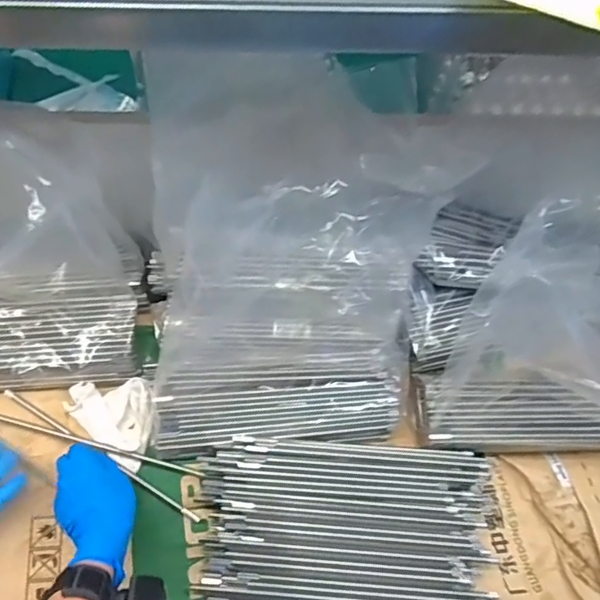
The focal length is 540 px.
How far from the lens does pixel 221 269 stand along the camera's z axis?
1.904 feet

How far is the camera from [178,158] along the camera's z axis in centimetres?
49.3

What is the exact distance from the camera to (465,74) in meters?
0.90

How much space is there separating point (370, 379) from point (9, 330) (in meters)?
0.43

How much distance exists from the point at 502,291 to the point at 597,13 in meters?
0.24

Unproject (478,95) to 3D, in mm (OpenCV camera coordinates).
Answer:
(244, -277, 853)

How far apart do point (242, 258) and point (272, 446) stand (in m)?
0.21

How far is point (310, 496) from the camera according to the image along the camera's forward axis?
590 millimetres

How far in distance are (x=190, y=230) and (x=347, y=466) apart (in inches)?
12.17

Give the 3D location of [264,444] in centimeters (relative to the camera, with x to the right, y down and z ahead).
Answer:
(-4.4, 16.9, 60.5)

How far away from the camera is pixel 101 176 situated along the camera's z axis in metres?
0.53

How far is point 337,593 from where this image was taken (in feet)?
1.82

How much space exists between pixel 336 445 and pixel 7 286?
415 millimetres

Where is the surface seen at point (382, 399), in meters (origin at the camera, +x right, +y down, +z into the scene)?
(0.093, 0.122, 0.641)

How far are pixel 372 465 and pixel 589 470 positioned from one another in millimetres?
269

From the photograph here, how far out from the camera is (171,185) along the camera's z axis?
50.3 cm

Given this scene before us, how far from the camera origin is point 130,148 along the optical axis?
0.52 metres

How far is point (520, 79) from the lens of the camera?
859 mm
